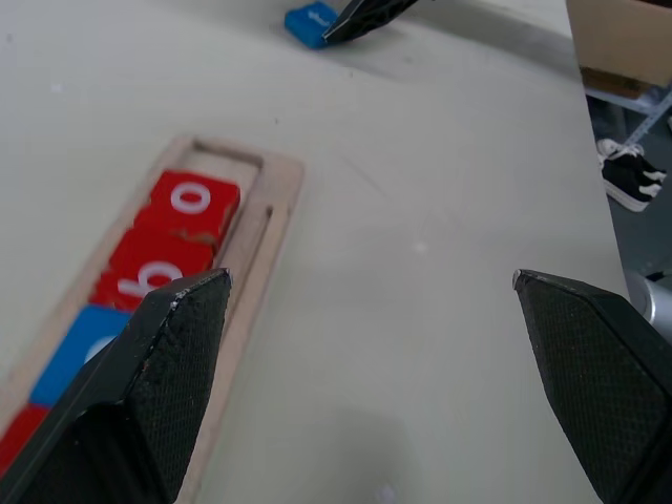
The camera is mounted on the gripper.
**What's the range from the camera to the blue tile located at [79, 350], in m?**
About 0.119 metres

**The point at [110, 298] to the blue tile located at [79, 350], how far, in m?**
About 0.018 metres

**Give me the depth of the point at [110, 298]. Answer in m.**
About 0.129 metres

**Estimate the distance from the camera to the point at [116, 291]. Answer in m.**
About 0.130 metres

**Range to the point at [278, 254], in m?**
About 0.163 metres

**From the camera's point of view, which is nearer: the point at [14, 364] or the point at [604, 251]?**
The point at [14, 364]

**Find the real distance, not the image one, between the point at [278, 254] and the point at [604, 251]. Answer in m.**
About 0.148 metres

